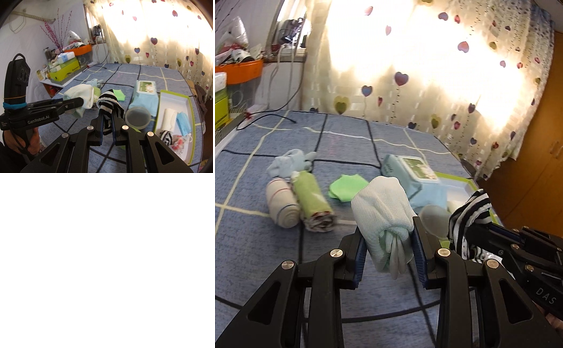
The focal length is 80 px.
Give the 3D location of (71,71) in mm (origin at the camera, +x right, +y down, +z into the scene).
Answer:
(-310, -171, 681)

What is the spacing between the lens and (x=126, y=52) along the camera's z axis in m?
0.61

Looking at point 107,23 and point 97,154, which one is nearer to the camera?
point 97,154

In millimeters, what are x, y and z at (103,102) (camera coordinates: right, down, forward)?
(-4, 17, 111)

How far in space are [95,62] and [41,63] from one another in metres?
0.78

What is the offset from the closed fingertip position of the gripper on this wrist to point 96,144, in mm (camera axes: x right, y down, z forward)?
(-11, 16, -63)

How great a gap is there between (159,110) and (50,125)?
0.45m

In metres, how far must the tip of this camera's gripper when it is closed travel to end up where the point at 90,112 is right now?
0.20

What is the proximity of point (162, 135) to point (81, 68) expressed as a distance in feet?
2.38

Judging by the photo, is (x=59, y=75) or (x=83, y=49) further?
(x=83, y=49)

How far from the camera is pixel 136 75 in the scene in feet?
1.56

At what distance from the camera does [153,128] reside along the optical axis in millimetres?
203

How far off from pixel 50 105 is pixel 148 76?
49.7 cm

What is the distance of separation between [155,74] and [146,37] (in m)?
0.34

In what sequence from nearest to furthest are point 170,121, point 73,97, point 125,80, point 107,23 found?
point 73,97, point 170,121, point 125,80, point 107,23

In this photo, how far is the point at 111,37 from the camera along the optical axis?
58.4cm

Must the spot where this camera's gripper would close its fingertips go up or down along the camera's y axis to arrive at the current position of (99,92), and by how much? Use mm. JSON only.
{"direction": "up", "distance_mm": 25}

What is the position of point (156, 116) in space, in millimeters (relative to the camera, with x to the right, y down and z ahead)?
(159, 81, 214)

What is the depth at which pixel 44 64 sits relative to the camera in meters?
0.86

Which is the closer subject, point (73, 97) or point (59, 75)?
point (73, 97)

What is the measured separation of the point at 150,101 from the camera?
0.736 feet

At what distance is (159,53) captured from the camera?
1.709 feet

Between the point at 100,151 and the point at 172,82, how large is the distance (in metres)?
0.48

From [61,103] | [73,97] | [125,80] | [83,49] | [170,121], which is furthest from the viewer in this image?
[83,49]

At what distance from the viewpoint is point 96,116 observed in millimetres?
288

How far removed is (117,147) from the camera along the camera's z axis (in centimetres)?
18.7

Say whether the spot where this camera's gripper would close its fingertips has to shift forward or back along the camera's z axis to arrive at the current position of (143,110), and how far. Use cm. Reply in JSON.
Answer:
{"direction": "forward", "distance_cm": 7.5}
